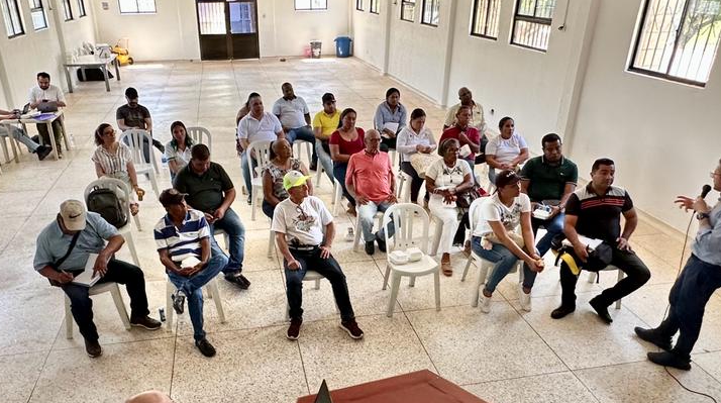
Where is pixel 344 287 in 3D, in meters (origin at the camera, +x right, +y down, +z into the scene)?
(-0.12, 0.61, 3.52)

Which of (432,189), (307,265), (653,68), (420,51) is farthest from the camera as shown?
(420,51)

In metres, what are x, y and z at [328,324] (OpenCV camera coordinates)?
(-0.25, 0.93, 3.70)

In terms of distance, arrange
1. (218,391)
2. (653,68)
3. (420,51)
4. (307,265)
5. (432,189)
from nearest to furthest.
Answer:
1. (218,391)
2. (307,265)
3. (432,189)
4. (653,68)
5. (420,51)

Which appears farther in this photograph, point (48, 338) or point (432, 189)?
point (432, 189)

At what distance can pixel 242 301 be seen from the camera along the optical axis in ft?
12.8

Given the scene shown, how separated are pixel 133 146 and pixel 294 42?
11613mm

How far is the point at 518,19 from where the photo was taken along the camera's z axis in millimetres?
7916

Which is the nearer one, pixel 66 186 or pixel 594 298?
pixel 594 298

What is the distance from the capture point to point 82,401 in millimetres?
2825

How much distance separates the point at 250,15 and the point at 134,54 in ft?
13.0

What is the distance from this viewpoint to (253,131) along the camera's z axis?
5.60 m

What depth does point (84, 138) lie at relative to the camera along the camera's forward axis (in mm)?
7842

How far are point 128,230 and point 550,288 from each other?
361 cm

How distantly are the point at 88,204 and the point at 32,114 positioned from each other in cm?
396

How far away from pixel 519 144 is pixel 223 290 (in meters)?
3.36

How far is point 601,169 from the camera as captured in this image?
3.79 metres

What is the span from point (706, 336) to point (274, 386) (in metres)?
3.07

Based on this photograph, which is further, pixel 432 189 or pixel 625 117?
pixel 625 117

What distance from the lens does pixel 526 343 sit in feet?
11.9

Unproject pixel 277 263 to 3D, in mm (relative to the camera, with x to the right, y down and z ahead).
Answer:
(-778, 569, 4494)

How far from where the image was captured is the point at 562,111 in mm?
6844

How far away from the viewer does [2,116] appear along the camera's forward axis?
256 inches
